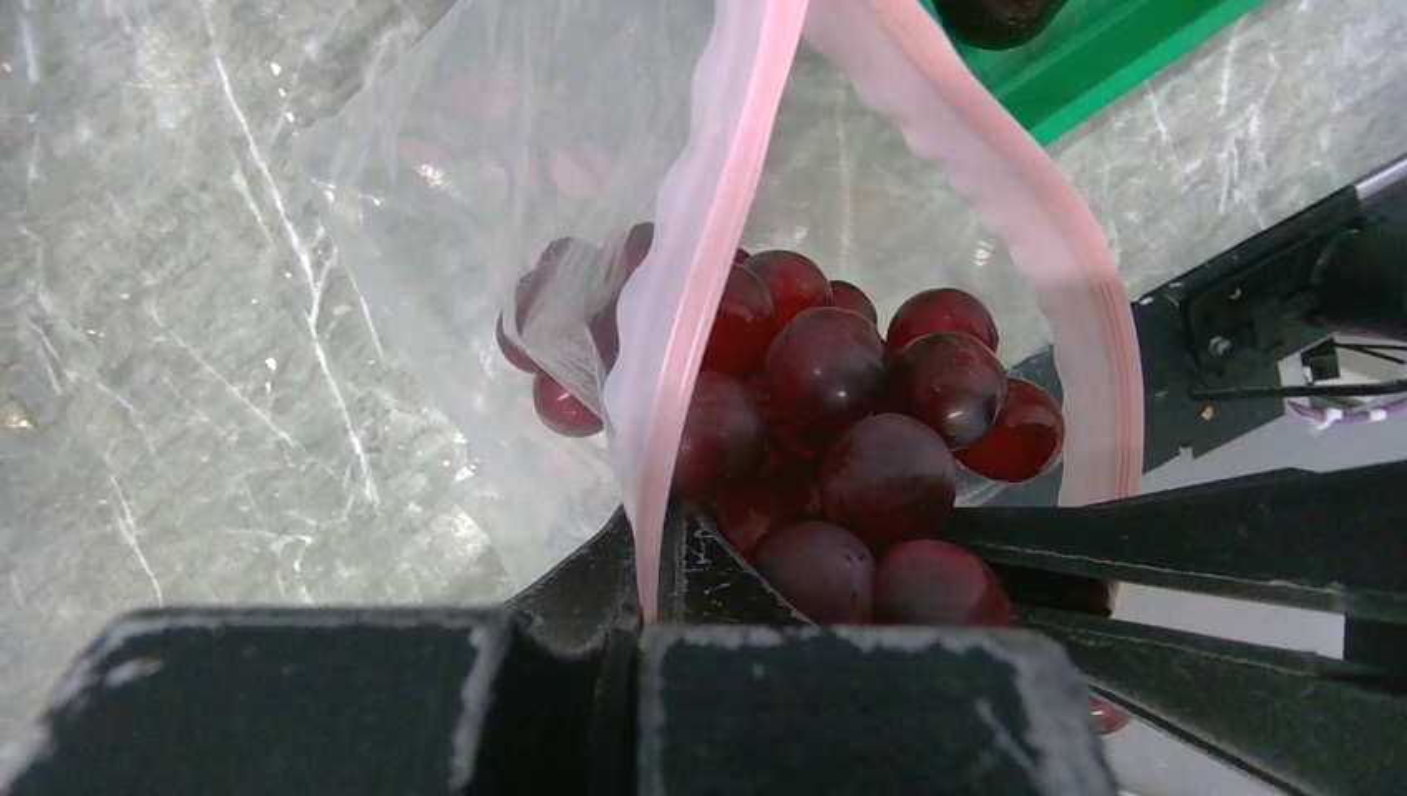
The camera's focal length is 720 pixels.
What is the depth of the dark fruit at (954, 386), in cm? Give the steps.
Real size ≈ 1.8 cm
Opposite edges: (903, 350), (996, 417)
Size in the image = √((996 - 903)² + (417 - 350)²) = 115 px
Depth = focal length × real size / size in the image = 720 × 1.8 / 115 = 11.3 cm
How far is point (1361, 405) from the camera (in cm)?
46.4
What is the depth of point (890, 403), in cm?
11.9
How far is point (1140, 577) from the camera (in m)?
0.092
